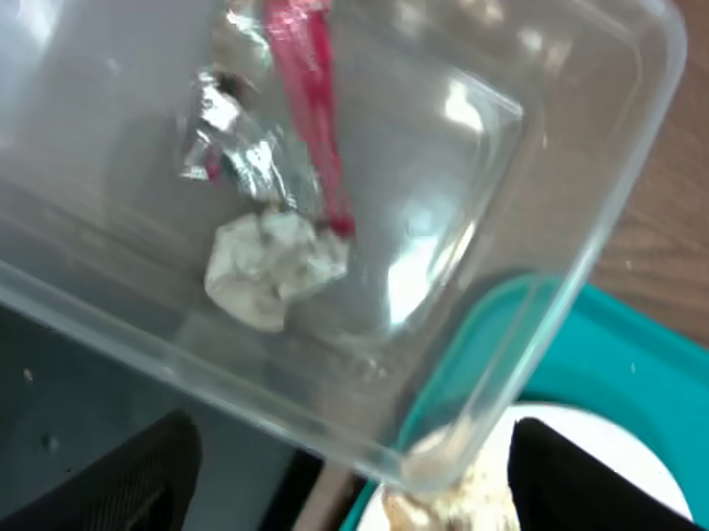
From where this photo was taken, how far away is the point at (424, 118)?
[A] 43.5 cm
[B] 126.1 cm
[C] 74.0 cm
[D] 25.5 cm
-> [D]
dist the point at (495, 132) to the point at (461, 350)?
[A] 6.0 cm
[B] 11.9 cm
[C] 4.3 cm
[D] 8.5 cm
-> [B]
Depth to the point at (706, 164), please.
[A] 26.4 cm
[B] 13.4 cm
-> [A]
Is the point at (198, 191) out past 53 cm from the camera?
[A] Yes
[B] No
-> [B]
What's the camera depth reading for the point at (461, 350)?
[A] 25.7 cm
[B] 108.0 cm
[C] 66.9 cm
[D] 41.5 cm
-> [A]
